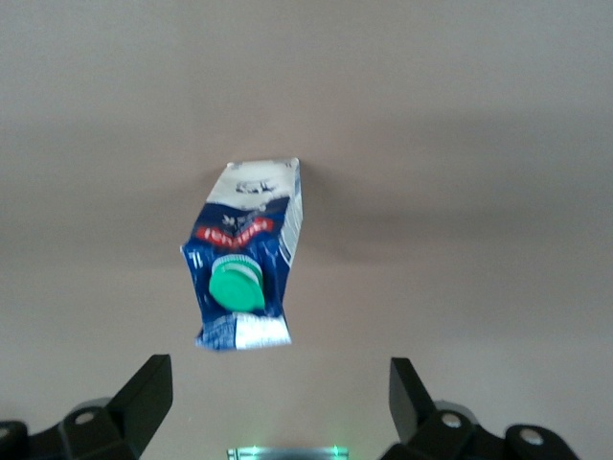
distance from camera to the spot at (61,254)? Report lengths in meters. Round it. That's 0.43 meters.
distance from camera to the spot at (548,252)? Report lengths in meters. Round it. That's 0.43 meters.
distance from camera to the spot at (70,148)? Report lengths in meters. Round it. That's 0.38 meters.
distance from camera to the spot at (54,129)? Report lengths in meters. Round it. That's 0.37 meters.
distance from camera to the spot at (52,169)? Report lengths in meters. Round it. That's 0.39 meters.
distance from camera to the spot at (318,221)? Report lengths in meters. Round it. That's 0.41 meters.
